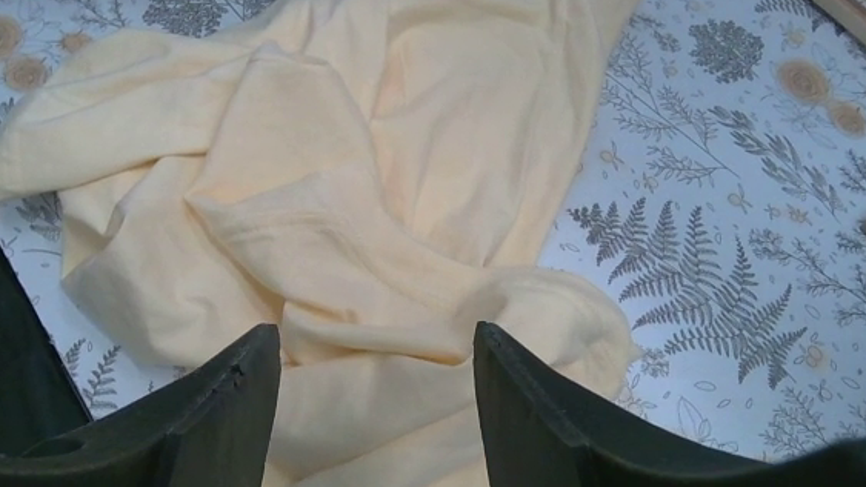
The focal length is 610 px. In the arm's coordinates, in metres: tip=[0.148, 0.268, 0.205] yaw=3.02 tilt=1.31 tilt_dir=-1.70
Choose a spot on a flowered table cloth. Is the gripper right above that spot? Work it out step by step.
Flowered table cloth: pixel (722, 200)
Spot straight below the gripper: (363, 424)
Offset right in the image ≈ 0.235 m
Offset up in the image ≈ 0.159 m
Image right, in the arm's axes = (cos(yaw), sin(yaw)) = (cos(3.02), sin(3.02)) = (-0.993, 0.121)
Image up, in the arm's axes = (-sin(yaw), cos(yaw)) = (-0.121, -0.993)
Move = offset right × image right + offset up × image up = 0.235 × (-0.993, 0.121) + 0.159 × (-0.121, -0.993) = (-0.253, -0.129) m
New position = tip + move = (0.148, 0.268) + (-0.253, -0.129) = (-0.105, 0.139) m
Length of the move = √((-0.253)² + (-0.129)²) = 0.284 m
Lined up (within 0.02 m)? 0.284 ≥ 0.02, so no
